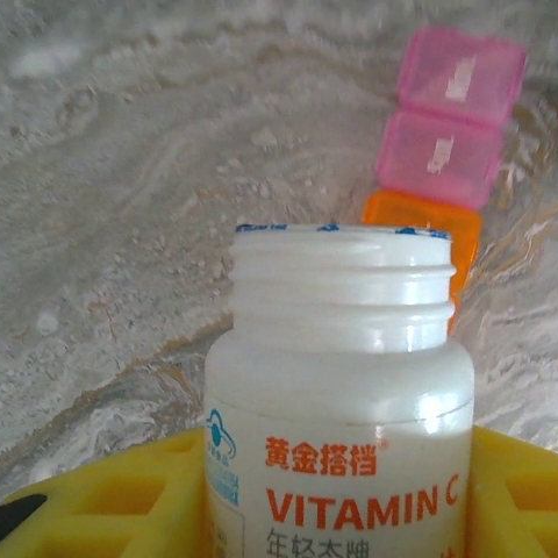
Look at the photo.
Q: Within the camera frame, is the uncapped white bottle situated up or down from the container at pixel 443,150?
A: Down.
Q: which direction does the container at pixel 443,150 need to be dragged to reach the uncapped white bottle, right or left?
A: Left.
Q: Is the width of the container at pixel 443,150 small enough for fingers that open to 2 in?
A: Yes.
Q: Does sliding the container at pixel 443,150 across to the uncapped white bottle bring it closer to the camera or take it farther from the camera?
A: Closer.
